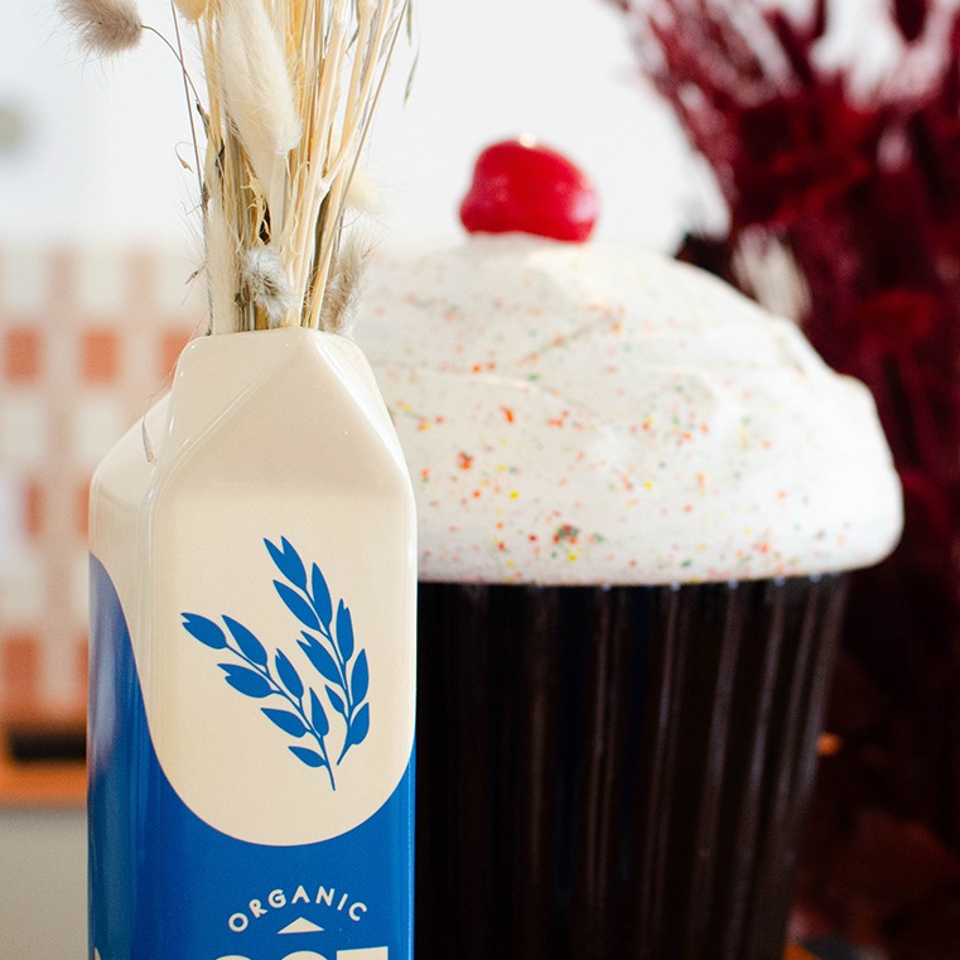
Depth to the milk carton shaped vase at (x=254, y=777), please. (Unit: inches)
21.3 inches
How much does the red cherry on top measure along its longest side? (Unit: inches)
1.7 inches
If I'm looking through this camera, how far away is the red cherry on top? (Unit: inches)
27.1 inches
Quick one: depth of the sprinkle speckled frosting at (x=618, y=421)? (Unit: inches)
24.7 inches
